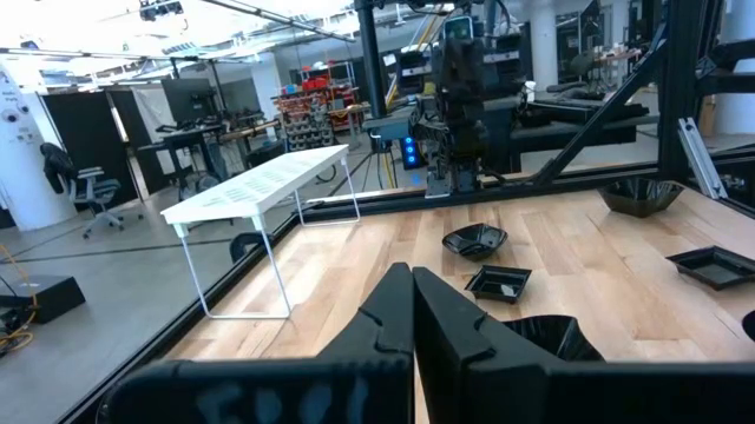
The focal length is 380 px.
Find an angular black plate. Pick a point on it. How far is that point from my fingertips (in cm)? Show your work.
Where the fingertips would meet: pixel (416, 282), depth ≈ 11.0 cm
Angular black plate: pixel (499, 282), depth ≈ 43.0 cm
Forward = object depth - fingertip depth = 43.0 - 11.0 = 32.0 cm
Right of the fingertips ≈ 12.3 cm
Down from the fingertips ≈ 5.6 cm
Straight-line distance = √(forward² + right² + down²) = √(32.0² + 12.3² + 5.6²) = 34.7 cm
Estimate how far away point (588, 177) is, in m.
0.66
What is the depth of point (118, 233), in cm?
388.5
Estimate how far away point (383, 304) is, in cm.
8.0
